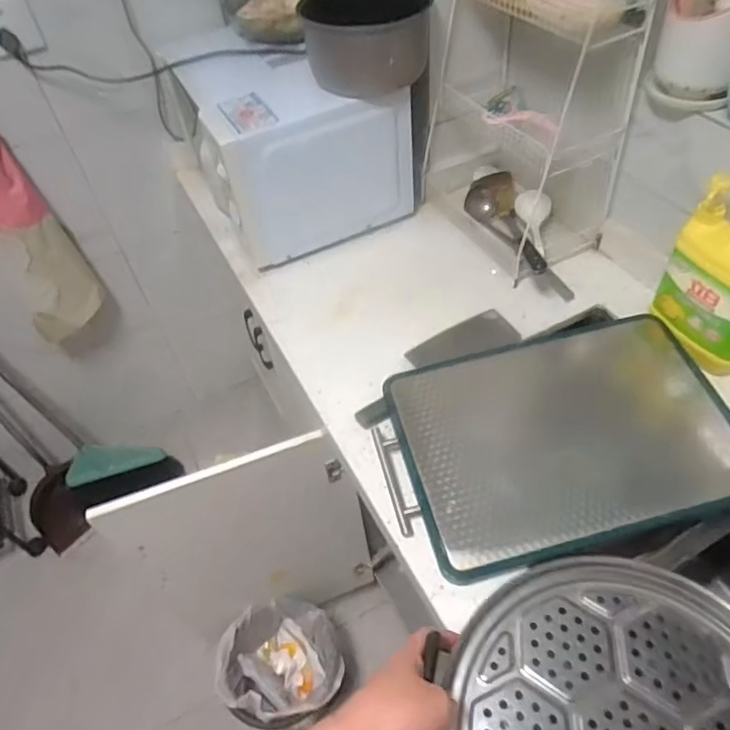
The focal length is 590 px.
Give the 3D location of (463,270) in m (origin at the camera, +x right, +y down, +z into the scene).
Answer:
(0.170, -0.164, 1.017)

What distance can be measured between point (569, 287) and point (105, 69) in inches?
38.67

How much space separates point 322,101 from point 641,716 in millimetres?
889

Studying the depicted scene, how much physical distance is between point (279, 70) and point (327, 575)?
0.999m

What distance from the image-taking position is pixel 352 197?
103.8cm

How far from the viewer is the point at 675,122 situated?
2.546 feet

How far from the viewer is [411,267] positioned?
3.415 ft

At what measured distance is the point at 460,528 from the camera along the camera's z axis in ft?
2.280

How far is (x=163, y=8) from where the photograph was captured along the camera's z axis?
43.99 inches

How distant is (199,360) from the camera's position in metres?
1.709

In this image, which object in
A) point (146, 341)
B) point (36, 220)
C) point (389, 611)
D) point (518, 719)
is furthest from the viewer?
point (146, 341)

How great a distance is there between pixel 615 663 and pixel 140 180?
1.314 metres

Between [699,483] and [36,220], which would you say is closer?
[699,483]

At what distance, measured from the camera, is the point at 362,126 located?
94.9cm

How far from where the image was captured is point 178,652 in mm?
1338

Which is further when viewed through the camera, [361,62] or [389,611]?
[389,611]

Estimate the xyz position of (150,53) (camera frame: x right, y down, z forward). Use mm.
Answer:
(-425, -616, 1158)

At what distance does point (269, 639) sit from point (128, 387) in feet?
2.456

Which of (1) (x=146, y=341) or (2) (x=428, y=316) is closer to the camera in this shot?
(2) (x=428, y=316)

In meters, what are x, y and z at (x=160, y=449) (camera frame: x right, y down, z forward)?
(-0.567, 0.235, 1.626)

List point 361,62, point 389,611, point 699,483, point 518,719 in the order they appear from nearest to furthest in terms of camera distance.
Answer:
1. point 518,719
2. point 699,483
3. point 361,62
4. point 389,611

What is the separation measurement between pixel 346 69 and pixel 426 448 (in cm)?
59.1

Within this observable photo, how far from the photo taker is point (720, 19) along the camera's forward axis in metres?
0.708
